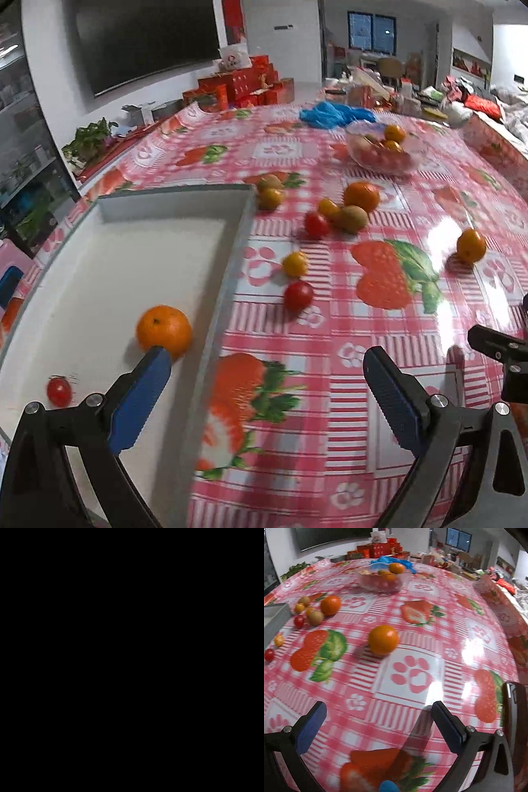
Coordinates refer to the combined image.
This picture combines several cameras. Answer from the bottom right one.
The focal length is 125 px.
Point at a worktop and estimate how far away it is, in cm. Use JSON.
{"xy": [422, 654], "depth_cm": 14.9}
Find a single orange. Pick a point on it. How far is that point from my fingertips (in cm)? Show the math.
Where the fingertips would meet: at (379, 701), depth: about 12.9 cm
Single orange: at (383, 639), depth: about 12.8 cm
Forward = object depth - fingertip depth = 12.8 - 12.9 = -0.1 cm
Right of the fingertips: about 0.4 cm
Down from the fingertips: about -6.4 cm
Distance = sqrt(forward^2 + right^2 + down^2) = sqrt((-0.1)^2 + 0.4^2 + (-6.4)^2) = 6.4 cm
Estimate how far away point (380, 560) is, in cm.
33.7
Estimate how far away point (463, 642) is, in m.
0.159
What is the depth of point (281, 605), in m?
0.195
